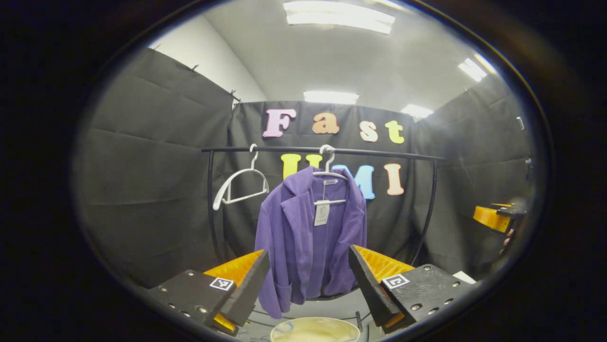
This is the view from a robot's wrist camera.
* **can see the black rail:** yes
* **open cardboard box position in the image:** not in this picture
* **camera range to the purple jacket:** 37.4 centimetres
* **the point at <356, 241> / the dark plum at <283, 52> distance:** can't see any dark plum
